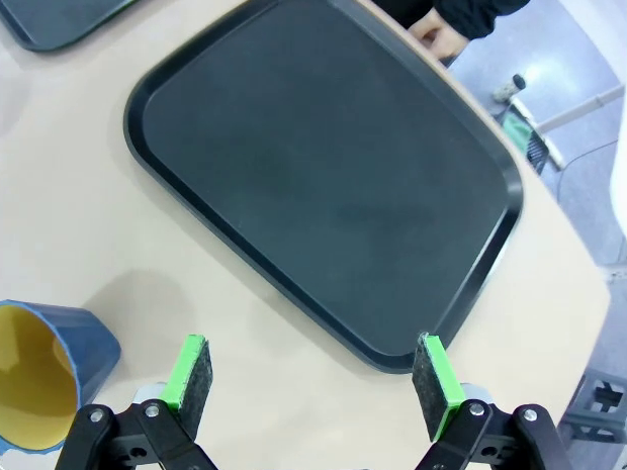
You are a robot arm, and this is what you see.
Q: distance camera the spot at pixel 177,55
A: 0.272 meters
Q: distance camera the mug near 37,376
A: 0.183 meters
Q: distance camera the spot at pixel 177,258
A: 0.265 meters
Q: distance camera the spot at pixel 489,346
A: 0.331 meters
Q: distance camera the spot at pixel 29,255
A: 0.232 meters
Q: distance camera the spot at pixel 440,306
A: 0.315 meters
